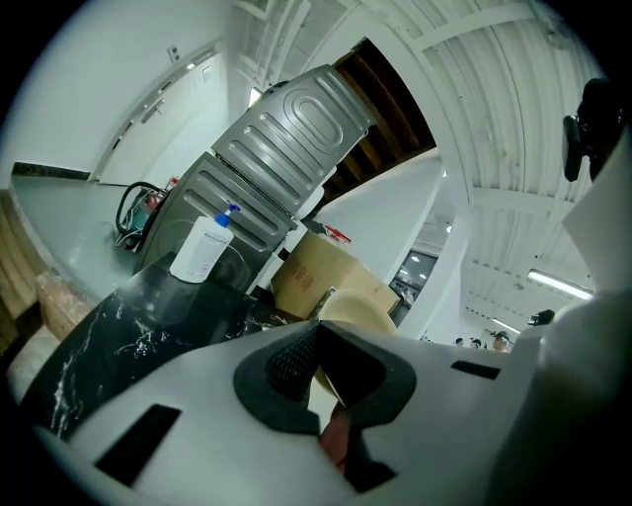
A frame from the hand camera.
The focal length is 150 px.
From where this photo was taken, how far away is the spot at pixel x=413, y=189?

1346 millimetres

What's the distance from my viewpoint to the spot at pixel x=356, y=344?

72 millimetres

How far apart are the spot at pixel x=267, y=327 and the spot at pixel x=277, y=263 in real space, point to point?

878 millimetres

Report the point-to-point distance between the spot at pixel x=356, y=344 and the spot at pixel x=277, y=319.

402 millimetres

